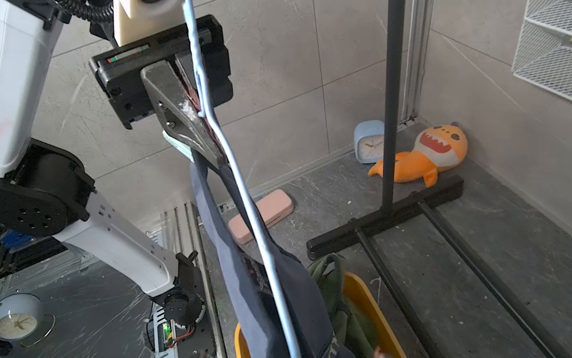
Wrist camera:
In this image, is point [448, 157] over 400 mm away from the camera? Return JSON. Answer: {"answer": true}
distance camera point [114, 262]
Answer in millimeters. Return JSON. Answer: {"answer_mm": 454}
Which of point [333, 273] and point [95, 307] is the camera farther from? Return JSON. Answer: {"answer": "point [95, 307]"}
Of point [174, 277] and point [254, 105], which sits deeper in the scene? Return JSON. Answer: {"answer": "point [254, 105]"}
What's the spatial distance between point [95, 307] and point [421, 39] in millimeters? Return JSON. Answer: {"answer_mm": 1018}
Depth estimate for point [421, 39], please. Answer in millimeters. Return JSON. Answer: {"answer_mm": 819}
